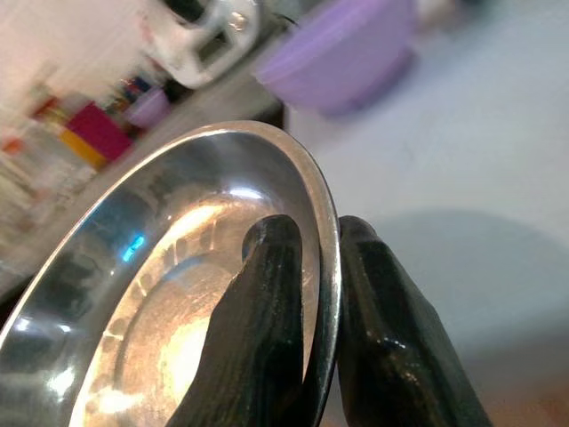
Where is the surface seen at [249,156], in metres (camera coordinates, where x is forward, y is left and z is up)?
(0.140, 0.014, 0.020)

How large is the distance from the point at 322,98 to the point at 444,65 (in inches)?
3.42

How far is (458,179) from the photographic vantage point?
178mm

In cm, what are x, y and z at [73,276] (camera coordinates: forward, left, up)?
(17.5, 10.3, -3.3)

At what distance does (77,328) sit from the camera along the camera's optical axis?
173 mm

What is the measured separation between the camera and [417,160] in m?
0.207

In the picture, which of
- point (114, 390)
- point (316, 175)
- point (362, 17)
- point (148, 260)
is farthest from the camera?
point (362, 17)

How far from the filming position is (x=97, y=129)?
0.920 m

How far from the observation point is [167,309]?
0.163m

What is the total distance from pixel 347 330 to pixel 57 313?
0.160 meters

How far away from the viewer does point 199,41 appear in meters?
0.852

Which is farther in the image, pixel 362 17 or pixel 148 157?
pixel 362 17

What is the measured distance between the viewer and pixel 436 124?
0.217 m

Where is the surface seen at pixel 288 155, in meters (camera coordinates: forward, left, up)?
(0.107, -0.001, 0.016)

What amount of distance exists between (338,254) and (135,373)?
4.93 inches

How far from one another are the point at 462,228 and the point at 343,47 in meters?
0.137

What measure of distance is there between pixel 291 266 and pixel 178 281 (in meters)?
0.110

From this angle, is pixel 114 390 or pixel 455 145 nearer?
pixel 114 390

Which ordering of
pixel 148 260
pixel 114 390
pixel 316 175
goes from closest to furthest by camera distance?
pixel 316 175 < pixel 114 390 < pixel 148 260

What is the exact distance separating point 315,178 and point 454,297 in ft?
0.263

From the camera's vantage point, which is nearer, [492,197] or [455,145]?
[492,197]

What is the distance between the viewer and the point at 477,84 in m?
0.216

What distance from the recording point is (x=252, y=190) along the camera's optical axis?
0.156 meters
